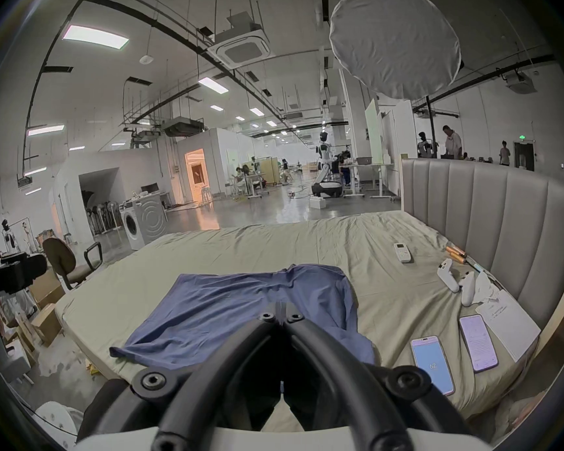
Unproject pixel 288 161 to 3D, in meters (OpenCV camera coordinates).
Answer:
(0.275, -2.601, 7.284)

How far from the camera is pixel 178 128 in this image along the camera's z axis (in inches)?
227.59

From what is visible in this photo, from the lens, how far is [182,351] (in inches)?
13.39

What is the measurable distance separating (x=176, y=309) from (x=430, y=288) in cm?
78.2

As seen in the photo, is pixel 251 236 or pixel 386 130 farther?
pixel 386 130

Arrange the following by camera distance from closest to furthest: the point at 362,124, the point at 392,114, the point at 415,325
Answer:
the point at 415,325, the point at 392,114, the point at 362,124

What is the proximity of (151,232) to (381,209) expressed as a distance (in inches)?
148.15

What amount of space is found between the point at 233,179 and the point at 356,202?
5.154 metres

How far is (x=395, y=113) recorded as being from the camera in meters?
2.521

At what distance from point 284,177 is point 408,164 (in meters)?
6.596

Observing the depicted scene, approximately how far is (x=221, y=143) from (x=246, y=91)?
2392mm

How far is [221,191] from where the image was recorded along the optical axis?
7.259 meters

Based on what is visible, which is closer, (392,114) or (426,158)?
(426,158)

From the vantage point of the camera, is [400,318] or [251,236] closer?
[400,318]

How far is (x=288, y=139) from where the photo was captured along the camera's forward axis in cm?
718.3

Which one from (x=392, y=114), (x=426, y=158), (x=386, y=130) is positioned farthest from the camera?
(x=386, y=130)

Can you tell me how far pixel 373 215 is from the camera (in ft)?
3.601

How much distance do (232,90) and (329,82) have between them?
149.53 inches

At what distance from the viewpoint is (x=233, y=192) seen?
22.698ft

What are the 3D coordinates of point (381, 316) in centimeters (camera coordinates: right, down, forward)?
(24.6, 22.6, 38.1)

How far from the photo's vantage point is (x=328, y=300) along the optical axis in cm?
45.5

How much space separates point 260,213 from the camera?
12.771ft

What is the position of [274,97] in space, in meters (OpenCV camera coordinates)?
(-0.316, -5.597, 6.864)
